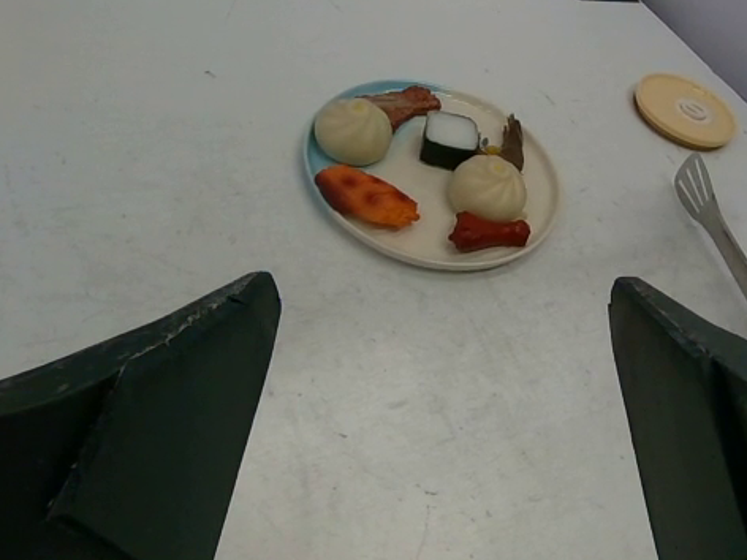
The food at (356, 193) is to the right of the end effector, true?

No

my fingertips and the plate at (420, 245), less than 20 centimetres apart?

No

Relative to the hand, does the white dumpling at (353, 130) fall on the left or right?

Left

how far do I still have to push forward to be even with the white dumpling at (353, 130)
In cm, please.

25.9 centimetres

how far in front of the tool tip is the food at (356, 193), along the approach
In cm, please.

20.4 centimetres

